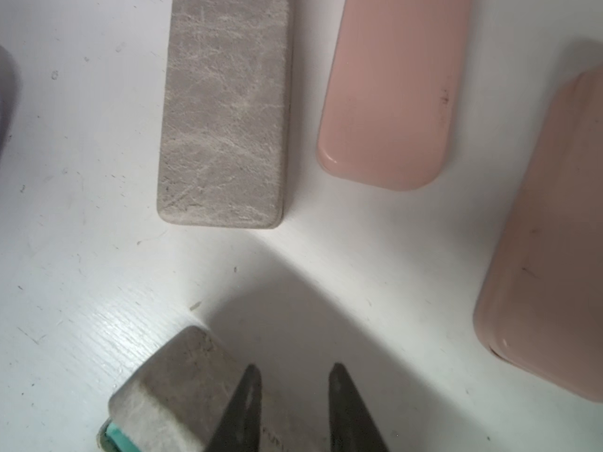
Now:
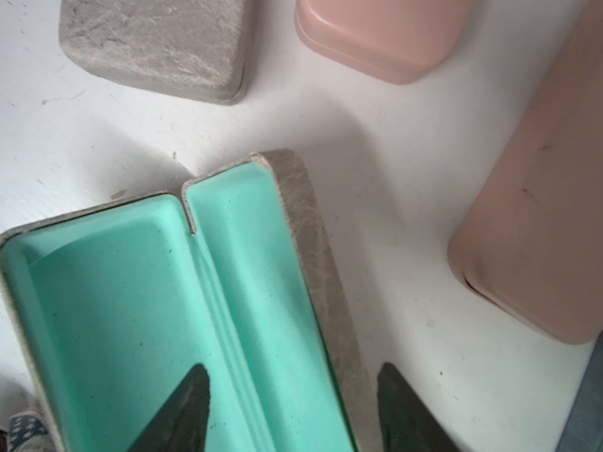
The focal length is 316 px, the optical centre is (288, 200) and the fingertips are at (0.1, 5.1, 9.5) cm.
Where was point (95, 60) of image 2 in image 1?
[182, 220]
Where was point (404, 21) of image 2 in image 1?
[400, 153]
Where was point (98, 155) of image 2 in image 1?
[179, 277]
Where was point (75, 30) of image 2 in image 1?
[168, 202]
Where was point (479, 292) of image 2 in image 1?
[505, 359]
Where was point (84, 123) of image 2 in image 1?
[167, 254]
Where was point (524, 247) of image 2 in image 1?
[535, 318]
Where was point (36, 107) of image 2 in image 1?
[133, 247]
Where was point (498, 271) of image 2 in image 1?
[516, 342]
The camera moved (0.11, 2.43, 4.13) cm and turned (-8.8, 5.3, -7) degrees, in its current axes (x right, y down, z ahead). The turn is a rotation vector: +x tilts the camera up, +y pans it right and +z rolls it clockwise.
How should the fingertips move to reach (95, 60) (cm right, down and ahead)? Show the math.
In image 1: (182, 220)
Lens distortion: small, but non-square pixels can throw off triangulation
Depth by eye ~ 11.4 cm
Right of the camera ~ -7.0 cm
Down from the camera ~ -4.7 cm
From the fingertips = (right, down, depth) - fingertips = (-7.0, -4.7, 11.4) - (0.1, 5.1, 9.5) = (-7.1, -9.8, 1.9) cm
Between the fingers? no
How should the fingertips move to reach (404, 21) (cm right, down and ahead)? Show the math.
In image 1: (400, 153)
Lens distortion: small
Corrected for the turn = (400, 153) rotated by (8.8, -5.3, 7) degrees = (379, 117)
Shift in y = 117 - 21 = 96 px
Pixels from centre = 117 - 200 = -83 px
Depth = (focal length * move down - pixels from centre * move ahead) / shift = (316 * 2.43 - (-83) * 4.13) / 96 = (767.88 - (-342.79)) / 96 = 1110.67 / 96 = 11.6 cm
Right of the camera ~ 4.2 cm
Down from the camera ~ -6.1 cm
From the fingertips = (right, down, depth) - fingertips = (4.2, -6.1, 11.6) - (0.1, 5.1, 9.5) = (4.1, -11.2, 2.1) cm
Between the fingers? no
